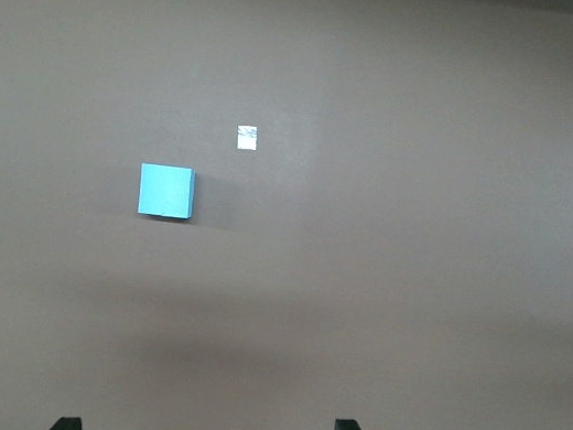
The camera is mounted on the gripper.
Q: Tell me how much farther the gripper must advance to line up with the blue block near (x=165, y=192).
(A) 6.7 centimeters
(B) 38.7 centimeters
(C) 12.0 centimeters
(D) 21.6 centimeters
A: (B)
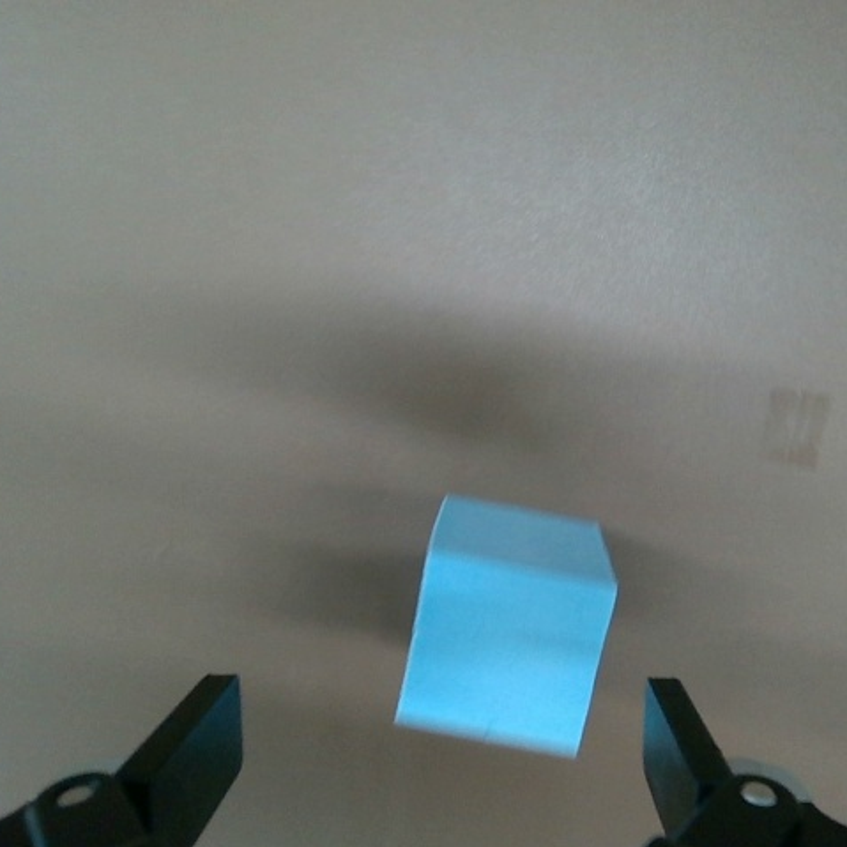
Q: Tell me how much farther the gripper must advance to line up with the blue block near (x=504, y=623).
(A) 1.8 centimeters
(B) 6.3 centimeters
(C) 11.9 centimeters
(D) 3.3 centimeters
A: (B)
